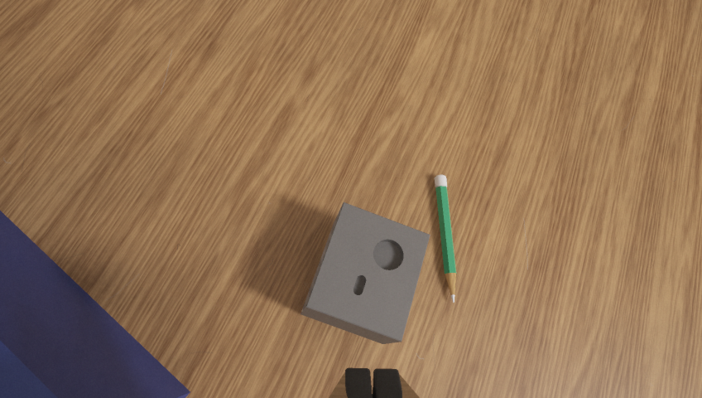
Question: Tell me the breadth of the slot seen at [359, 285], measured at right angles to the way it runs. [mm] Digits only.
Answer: 5

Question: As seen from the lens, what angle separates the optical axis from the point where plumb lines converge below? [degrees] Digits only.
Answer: 22

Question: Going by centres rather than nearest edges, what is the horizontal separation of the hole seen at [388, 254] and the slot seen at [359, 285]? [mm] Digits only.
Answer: 24

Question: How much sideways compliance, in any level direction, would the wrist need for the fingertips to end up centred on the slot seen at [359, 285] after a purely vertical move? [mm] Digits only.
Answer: 50

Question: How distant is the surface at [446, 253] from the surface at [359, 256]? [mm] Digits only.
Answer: 75

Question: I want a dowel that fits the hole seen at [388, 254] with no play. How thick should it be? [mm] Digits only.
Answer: 18

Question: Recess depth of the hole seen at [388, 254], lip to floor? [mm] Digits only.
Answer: 5

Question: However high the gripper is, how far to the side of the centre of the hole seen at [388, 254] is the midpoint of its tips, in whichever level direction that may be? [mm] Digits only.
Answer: 72

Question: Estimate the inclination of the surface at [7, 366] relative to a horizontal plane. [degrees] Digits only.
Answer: 0

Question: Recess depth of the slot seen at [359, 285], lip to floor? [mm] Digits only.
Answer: 4

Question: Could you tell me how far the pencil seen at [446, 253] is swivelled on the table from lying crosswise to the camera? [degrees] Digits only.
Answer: 88

